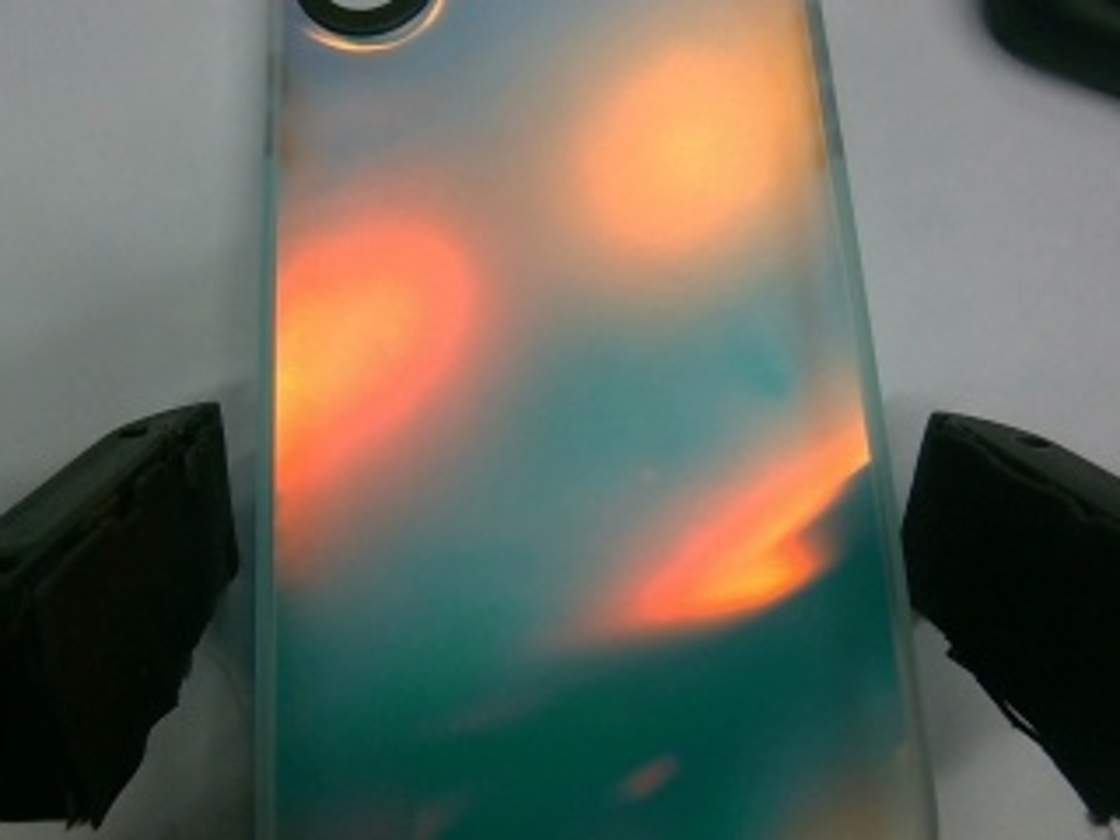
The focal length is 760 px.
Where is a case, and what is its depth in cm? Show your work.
Pixel: (568, 435)
Opposite edges: (260, 420), (880, 420)
Span in the image = 880 - 260 = 620 px
Real span ≈ 7.9 cm
Depth = focal length * real span / span in the image = 760 * 7.9 / 620 = 9.7 cm
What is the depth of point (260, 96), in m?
0.107
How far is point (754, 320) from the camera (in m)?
0.101
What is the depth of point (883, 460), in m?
0.098
